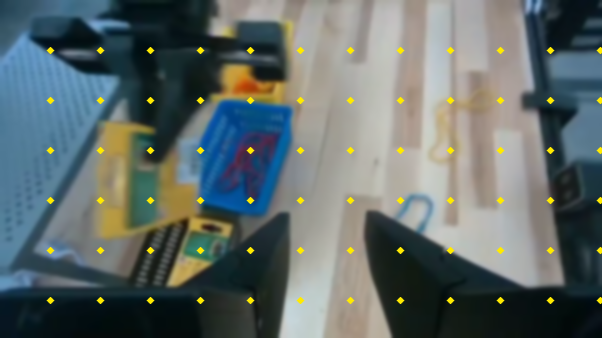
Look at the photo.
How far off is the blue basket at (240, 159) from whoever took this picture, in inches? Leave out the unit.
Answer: 17.6
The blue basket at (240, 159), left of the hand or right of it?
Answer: left
